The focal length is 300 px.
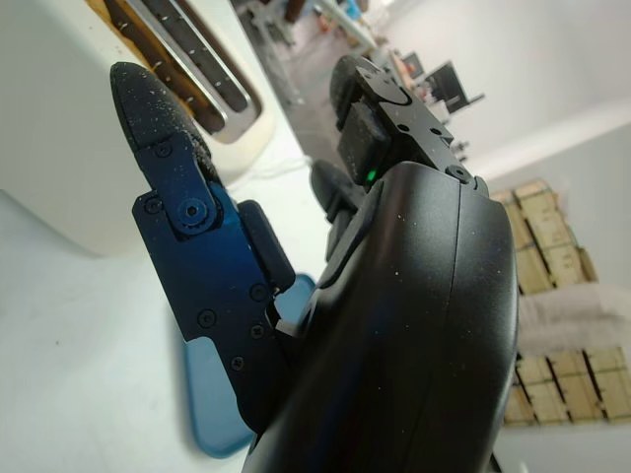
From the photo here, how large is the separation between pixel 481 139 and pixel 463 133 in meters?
0.178

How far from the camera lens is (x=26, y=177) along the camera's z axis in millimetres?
184

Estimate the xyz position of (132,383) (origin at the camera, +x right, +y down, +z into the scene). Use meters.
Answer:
(-0.133, 0.115, 0.226)

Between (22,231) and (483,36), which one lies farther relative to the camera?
(483,36)

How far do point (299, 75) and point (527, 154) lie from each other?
2.117 meters

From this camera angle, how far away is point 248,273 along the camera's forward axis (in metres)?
0.070

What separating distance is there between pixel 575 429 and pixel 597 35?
333.8 cm

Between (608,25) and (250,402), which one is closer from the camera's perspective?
(250,402)

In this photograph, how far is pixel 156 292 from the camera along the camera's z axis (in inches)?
10.73

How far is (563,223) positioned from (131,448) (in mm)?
2868

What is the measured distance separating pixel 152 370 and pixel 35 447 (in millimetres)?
83

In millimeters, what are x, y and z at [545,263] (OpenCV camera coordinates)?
(1868, 242, 2312)

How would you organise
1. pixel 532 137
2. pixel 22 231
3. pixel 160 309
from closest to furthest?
pixel 22 231, pixel 160 309, pixel 532 137

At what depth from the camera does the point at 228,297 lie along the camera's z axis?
6.9 cm

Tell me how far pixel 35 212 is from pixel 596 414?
12.199 feet

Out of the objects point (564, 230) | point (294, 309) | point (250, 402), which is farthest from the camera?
point (564, 230)

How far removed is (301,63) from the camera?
2735 mm

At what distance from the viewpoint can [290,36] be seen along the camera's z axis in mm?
2634

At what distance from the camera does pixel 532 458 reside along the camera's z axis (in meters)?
2.760

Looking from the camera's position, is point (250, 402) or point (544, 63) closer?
point (250, 402)

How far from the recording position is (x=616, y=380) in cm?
225.0

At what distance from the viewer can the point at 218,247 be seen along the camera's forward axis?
0.070 m

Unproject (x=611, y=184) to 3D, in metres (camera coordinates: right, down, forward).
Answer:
(2.240, -0.354, 2.130)
